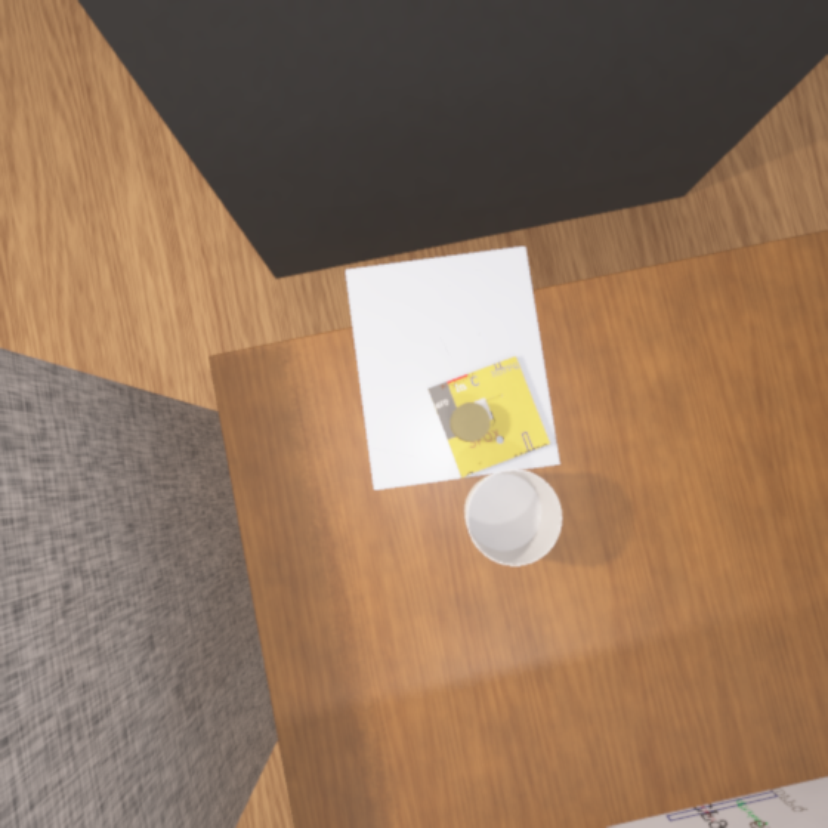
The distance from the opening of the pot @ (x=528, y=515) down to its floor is 3 inches.
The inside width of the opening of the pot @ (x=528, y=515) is 4 inches.
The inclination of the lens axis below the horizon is 85 deg.
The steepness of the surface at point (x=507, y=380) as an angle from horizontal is 0 deg.
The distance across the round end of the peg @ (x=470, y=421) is 2 inches.
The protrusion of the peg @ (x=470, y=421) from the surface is 1 inch.
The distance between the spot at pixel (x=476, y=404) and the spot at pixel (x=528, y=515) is 6 inches.
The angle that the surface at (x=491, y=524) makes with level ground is 0 deg.
